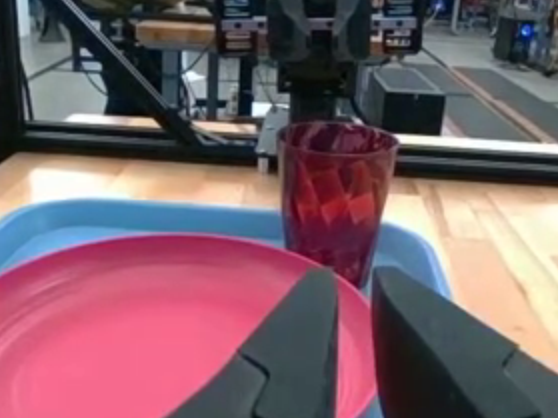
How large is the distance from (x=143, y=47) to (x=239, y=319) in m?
1.61

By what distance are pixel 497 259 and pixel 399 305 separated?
1.655ft

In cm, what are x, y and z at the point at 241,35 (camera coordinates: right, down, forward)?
(-3.4, -16.0, 58.7)

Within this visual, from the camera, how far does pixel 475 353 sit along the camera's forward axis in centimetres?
7.5

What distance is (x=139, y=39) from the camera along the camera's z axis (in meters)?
1.87

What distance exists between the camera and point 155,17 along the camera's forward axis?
1.99 meters

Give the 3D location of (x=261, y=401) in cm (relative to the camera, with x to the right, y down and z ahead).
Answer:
(-0.2, 1.9, 6.4)

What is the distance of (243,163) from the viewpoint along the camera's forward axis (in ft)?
2.49

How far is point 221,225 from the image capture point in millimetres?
563

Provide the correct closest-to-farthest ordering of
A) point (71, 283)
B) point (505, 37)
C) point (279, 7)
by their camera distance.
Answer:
point (71, 283) < point (279, 7) < point (505, 37)

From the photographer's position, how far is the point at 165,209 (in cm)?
56.4

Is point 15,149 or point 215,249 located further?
point 15,149

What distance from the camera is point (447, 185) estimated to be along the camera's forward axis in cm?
73.8

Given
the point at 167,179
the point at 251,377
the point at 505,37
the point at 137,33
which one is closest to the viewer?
the point at 251,377

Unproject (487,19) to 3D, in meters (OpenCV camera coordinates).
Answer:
(1.784, -1.630, 5.443)

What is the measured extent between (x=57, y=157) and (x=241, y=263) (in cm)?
38.7

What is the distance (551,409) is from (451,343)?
17 mm

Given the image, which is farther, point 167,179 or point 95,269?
point 167,179

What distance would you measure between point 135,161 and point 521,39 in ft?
16.57

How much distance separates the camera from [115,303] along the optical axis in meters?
0.43

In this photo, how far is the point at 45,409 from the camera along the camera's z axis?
0.34 m

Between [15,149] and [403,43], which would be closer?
[403,43]

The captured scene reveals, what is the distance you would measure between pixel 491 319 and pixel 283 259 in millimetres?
159
